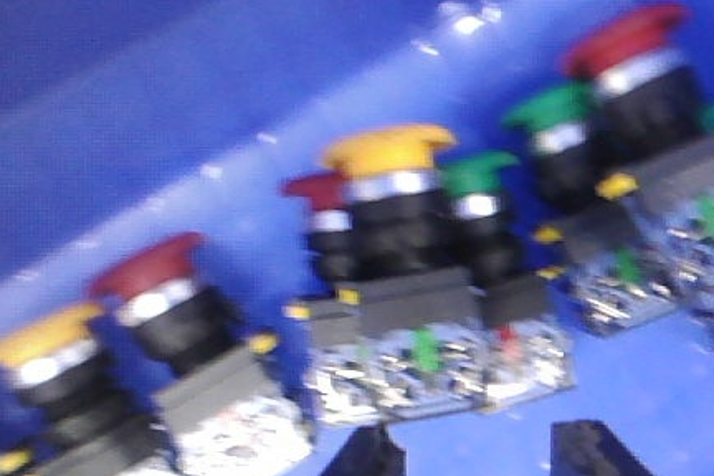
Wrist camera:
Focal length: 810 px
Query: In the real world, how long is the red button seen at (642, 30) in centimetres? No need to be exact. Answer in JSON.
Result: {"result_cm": 4}
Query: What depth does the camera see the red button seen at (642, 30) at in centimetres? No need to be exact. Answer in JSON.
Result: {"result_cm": 22}
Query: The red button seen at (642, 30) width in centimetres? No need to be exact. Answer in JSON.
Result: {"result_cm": 1}
